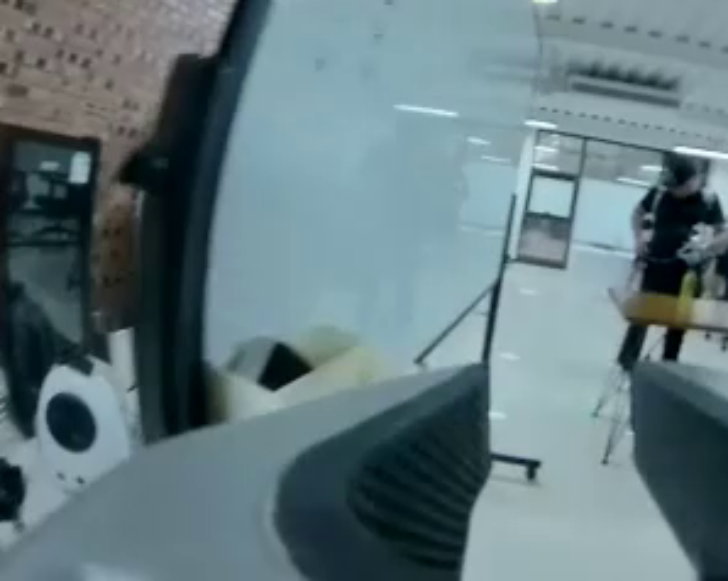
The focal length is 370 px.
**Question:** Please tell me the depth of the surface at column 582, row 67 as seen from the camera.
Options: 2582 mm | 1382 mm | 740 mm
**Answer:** 2582 mm

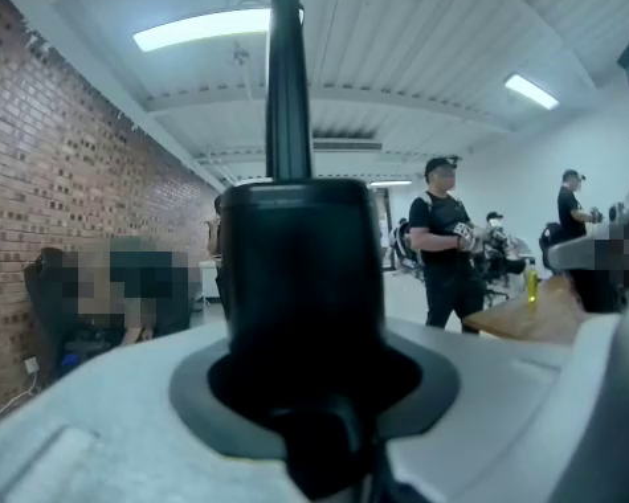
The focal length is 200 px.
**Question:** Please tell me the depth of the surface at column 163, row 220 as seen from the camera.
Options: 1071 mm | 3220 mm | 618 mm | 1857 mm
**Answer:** 1857 mm

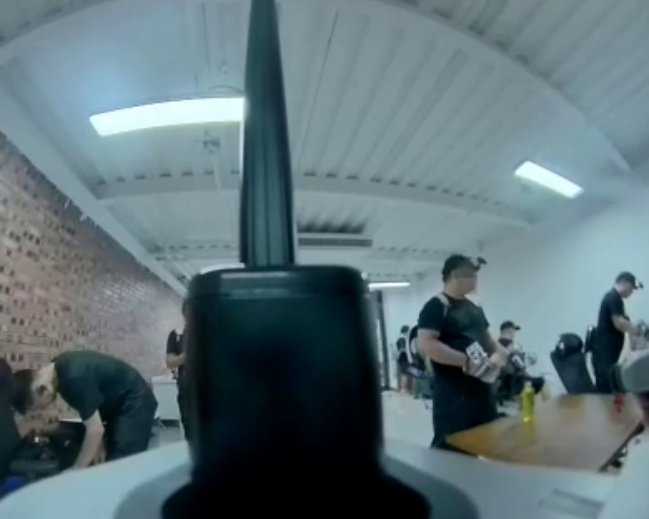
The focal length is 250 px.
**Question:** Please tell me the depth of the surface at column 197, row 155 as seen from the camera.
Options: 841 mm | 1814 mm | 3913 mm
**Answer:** 1814 mm

